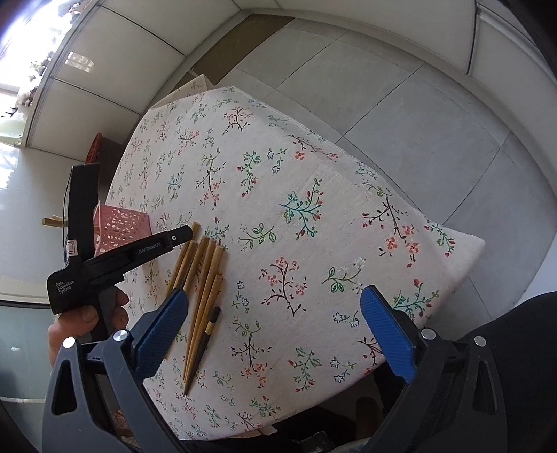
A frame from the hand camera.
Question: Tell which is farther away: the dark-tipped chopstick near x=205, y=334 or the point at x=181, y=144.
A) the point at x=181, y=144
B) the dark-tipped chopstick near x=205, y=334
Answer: A)

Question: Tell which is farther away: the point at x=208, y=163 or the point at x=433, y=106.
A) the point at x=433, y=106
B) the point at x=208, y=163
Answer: A)

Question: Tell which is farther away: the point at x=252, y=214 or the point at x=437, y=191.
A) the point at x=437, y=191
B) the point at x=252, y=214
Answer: A)

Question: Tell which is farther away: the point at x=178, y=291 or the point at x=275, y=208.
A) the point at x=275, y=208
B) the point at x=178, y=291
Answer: A)

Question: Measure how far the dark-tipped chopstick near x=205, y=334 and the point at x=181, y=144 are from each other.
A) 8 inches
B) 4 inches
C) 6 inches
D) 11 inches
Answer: D)

